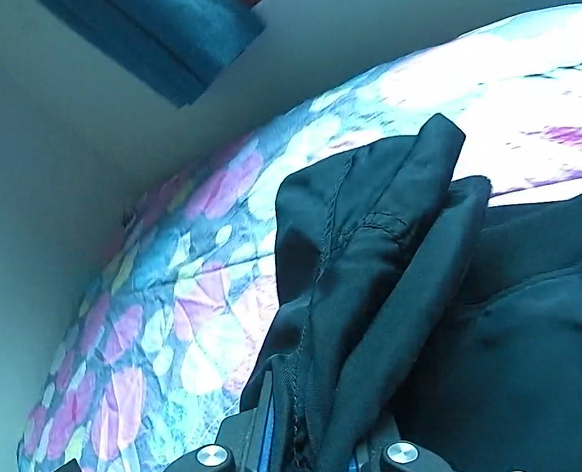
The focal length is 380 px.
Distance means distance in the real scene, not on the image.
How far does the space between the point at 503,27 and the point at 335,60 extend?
0.361m

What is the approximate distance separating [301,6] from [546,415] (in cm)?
69.8

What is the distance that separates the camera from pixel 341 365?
98 millimetres

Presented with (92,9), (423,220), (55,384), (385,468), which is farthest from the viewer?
(55,384)

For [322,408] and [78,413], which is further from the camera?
[78,413]

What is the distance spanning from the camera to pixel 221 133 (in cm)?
94.8

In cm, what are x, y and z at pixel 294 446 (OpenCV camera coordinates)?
(0.0, 5.4, 8.7)

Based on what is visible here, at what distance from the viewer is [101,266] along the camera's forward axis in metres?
1.077

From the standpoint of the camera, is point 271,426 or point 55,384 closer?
point 271,426

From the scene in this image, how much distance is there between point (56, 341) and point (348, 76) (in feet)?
3.644

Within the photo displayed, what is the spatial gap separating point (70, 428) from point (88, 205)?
31.03 inches

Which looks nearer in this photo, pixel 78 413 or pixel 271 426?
pixel 271 426

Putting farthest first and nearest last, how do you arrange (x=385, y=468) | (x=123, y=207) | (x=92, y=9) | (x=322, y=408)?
(x=123, y=207) > (x=92, y=9) > (x=322, y=408) > (x=385, y=468)

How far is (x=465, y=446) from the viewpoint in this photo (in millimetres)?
148

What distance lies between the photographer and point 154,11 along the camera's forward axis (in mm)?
556

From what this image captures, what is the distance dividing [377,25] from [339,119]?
0.803 feet

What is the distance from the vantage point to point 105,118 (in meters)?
1.048

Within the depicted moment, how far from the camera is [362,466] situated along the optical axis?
0.235ft

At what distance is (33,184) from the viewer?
103.8cm

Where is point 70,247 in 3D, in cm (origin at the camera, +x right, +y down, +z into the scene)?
(-72.6, 1.7, 111.0)

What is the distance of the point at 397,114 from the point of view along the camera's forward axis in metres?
0.416

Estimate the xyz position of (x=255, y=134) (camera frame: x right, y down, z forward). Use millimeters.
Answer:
(-67, -190, 698)

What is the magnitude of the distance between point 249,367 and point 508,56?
1.427 ft
